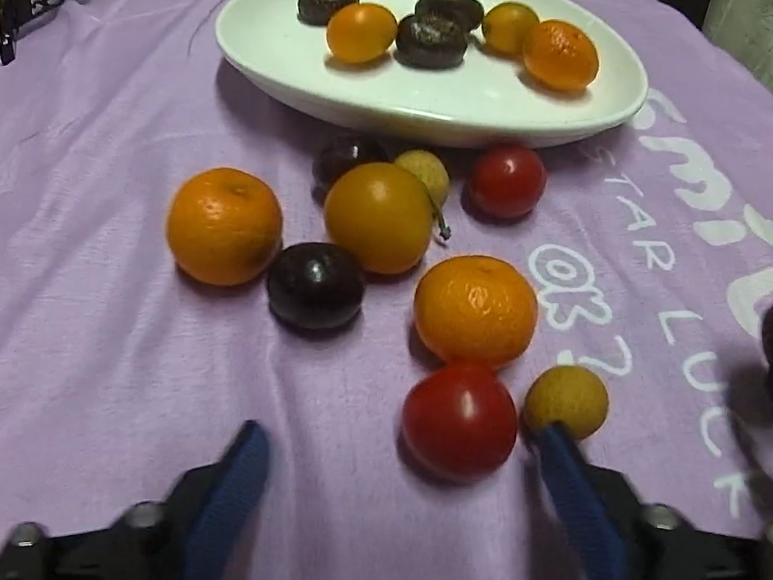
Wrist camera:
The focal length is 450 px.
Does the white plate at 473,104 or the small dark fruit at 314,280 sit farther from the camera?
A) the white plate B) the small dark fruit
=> A
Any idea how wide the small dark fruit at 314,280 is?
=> 1.2 in
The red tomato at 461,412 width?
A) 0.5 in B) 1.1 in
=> B
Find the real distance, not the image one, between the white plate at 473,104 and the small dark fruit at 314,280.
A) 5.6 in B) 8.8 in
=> A
